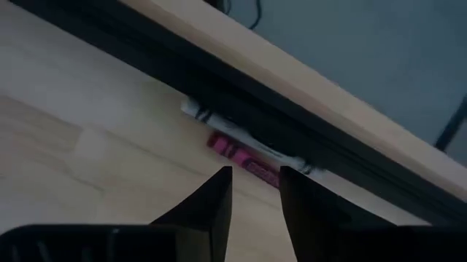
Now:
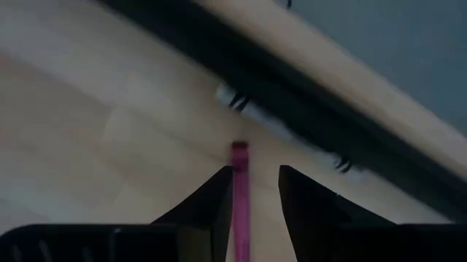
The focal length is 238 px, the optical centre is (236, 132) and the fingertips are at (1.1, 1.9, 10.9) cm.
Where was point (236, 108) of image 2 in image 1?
[201, 120]
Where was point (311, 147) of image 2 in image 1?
[275, 153]
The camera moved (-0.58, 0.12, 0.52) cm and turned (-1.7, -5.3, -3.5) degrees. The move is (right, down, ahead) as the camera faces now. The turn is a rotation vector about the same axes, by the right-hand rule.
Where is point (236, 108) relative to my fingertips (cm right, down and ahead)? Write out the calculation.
In image 1: (201, 120)
Lens distortion: small
With the camera's turn undone = (201, 120) rotated by (1.7, 5.3, 3.5) degrees = (224, 112)
Disparity in x = 224 − 236 = -12 px
Pixels from centre = 224 − 236 = -12 px
Depth = (focal length × move right − pixels from centre × move ahead) / disparity = (238 × (-0.58) − (-12) × 0.52) / (-12) = (-138.04 − (-6.24)) / (-12) = -131.8 / (-12) = 11.0 cm
Right of the camera = (x − centre x) × depth / focal length = (236 − 236) × 11.0 / 238 = 0.0 cm
Down from the camera = (y − centre y) × depth / focal length = (108 − 132) × 11.0 / 238 = -1.1 cm
Offset = (right, down, depth) − fingertips = (0.0, -1.1, 11.0) − (1.1, 1.9, 10.9) = (-1.1, -3.0, 0.1) cm
Is that point where the fingertips would close? no
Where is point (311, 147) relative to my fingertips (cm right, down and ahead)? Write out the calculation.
In image 1: (275, 153)
Lens distortion: small
With the camera's turn undone = (275, 153) rotated by (1.7, 5.3, 3.5) degrees = (297, 149)
Disparity in x = 297 − 311 = -14 px
Pixels from centre = 297 − 236 = 61 px
Depth = (focal length × move right − pixels from centre × move ahead) / disparity = (238 × (-0.58) − 61 × 0.52) / (-14) = (-138.04 − 31.72) / (-14) = -169.76 / (-14) = 12.1 cm
Right of the camera = (x − centre x) × depth / focal length = (311 − 236) × 12.1 / 238 = 3.8 cm
Down from the camera = (y − centre y) × depth / focal length = (147 − 132) × 12.1 / 238 = 0.8 cm
Offset = (right, down, depth) − fingertips = (3.8, 0.8, 12.1) − (1.1, 1.9, 10.9) = (2.7, -1.1, 1.2) cm
Is that point where the fingertips would close? no
